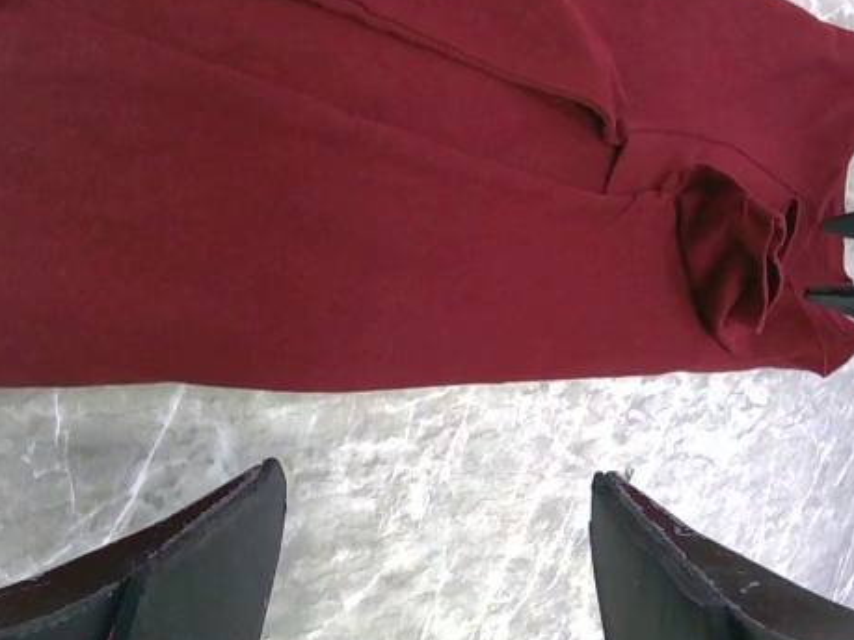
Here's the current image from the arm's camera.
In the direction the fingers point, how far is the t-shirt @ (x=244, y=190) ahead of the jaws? About 5.8 in, forward only.
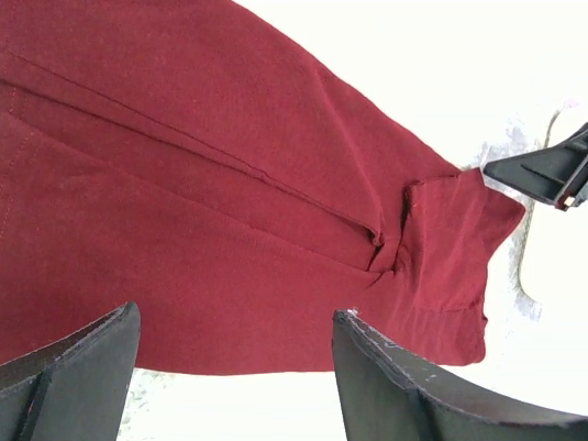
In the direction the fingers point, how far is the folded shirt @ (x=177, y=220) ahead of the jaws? About 4.6 in, forward only.
